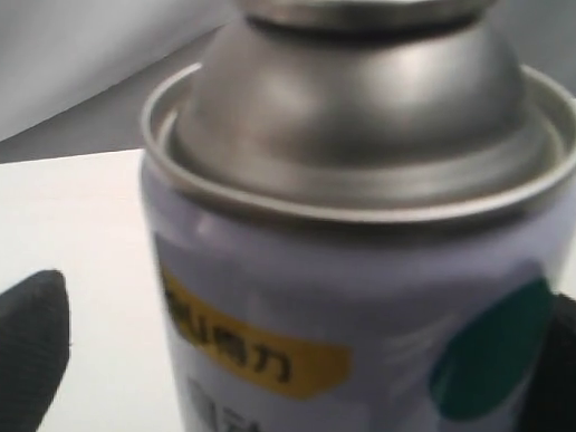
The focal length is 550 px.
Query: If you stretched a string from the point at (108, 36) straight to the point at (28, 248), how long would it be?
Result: Approx. 34.6 centimeters.
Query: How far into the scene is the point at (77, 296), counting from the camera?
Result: Approx. 23.3 centimeters.
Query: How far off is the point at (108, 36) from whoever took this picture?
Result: Approx. 53.9 centimeters.
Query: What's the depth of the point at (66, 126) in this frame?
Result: Approx. 58.5 centimeters.
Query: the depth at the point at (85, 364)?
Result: Approx. 20.4 centimeters.
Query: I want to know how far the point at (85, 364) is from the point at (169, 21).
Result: Approx. 42.6 centimeters.
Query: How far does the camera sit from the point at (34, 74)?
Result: Approx. 54.4 centimeters.
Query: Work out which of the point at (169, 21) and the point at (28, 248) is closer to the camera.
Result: The point at (28, 248).
